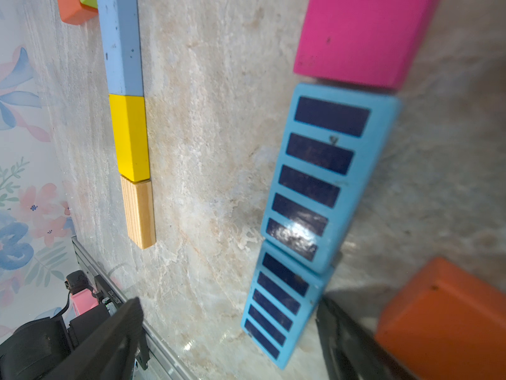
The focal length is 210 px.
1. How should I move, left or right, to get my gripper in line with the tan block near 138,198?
left
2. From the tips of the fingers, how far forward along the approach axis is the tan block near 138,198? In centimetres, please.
9.2
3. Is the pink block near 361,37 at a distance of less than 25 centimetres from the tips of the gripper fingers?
Yes.
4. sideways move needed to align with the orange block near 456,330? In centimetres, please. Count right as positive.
5.9
